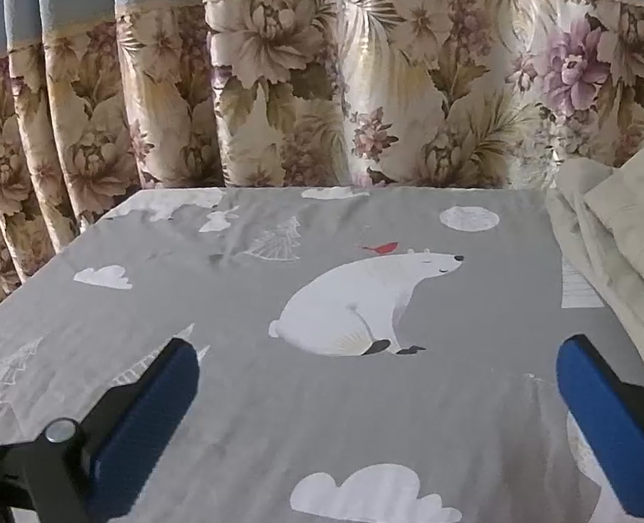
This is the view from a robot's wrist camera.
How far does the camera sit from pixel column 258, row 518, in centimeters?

18.5 centimeters

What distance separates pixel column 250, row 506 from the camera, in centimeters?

19.1 centimeters

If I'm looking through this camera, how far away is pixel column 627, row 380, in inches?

8.4 inches

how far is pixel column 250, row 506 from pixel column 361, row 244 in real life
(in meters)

0.257 meters

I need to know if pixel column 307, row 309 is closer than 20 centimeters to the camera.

no

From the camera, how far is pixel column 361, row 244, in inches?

15.6 inches

